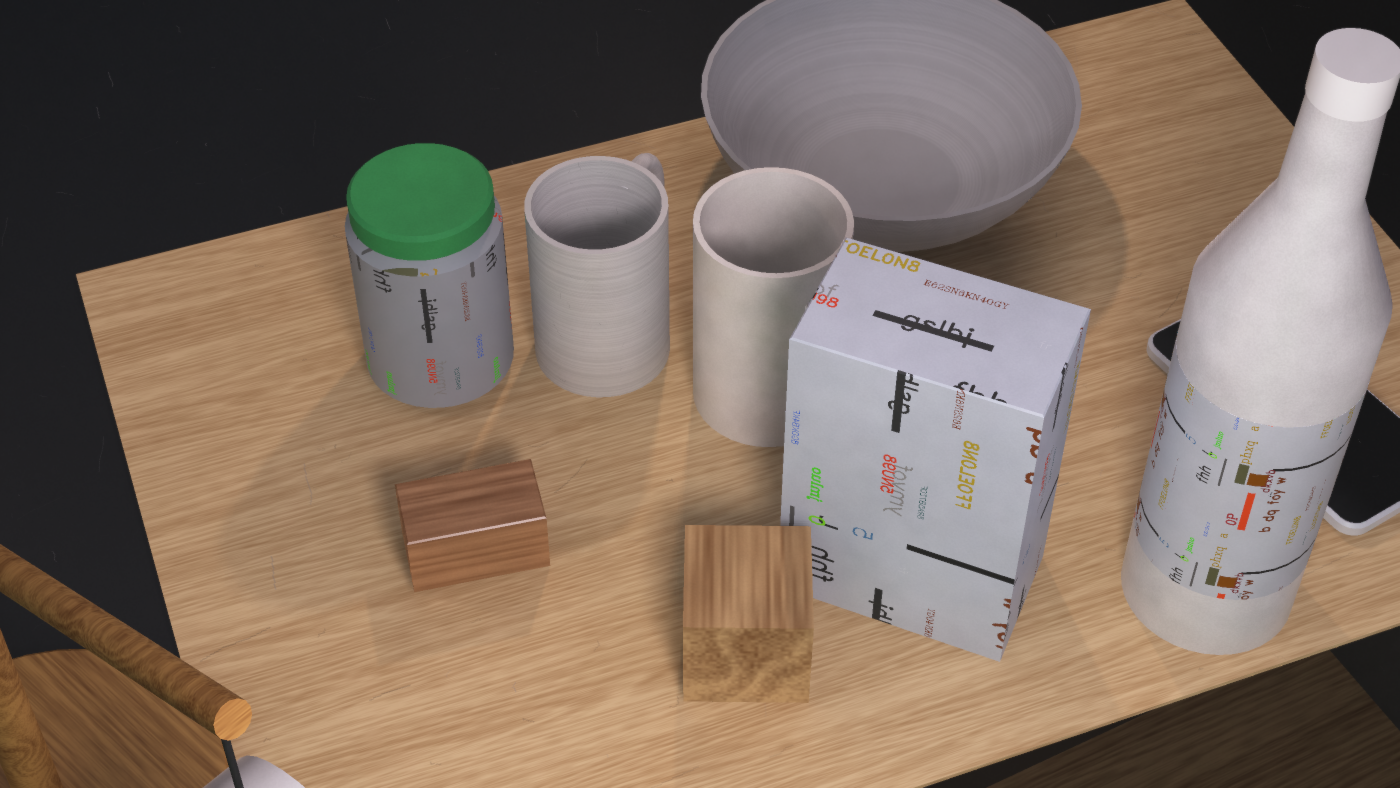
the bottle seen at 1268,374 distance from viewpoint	81.6cm
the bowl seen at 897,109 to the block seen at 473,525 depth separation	23.1cm
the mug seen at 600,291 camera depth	99.3cm
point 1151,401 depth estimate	104.6cm
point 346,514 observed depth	99.8cm
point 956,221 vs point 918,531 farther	point 956,221
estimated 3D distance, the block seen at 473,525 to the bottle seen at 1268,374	34.5cm
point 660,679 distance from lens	93.7cm
